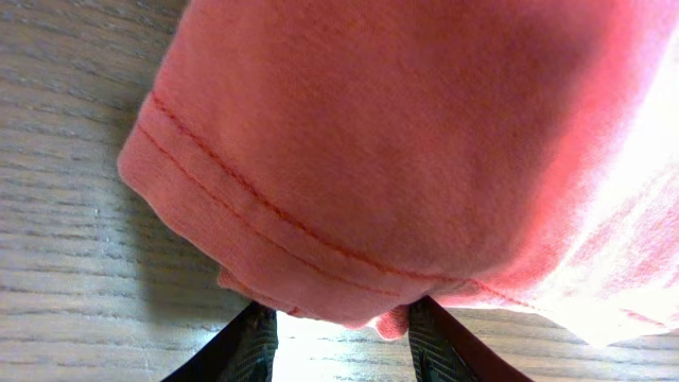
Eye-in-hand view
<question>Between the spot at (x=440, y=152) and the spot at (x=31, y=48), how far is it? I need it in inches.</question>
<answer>3.4 in.</answer>
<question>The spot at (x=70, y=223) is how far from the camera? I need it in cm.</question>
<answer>7.8 cm.</answer>
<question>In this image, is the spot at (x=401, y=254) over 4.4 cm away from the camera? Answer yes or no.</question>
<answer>Yes.</answer>
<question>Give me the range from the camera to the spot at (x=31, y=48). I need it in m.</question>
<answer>0.067 m.</answer>
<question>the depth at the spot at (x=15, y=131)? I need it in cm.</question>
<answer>7.0 cm.</answer>
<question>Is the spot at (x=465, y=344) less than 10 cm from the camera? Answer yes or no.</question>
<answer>Yes.</answer>
